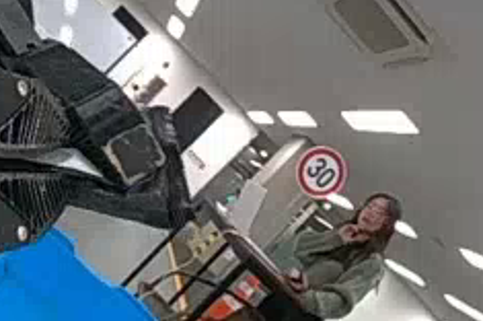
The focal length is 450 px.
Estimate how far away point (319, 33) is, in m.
3.90
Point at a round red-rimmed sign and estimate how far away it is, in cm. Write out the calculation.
Position in the image: (323, 169)
Endpoints: (296, 171), (346, 171)
Span in pixels = 346 - 296 = 50 px
Actual span: about 44.4 cm
Distance from the camera = focal length * actual span / span in pixels = 450 * 44.4 / 50 = 399.6 cm
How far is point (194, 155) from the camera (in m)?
7.21
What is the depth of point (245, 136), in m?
7.22
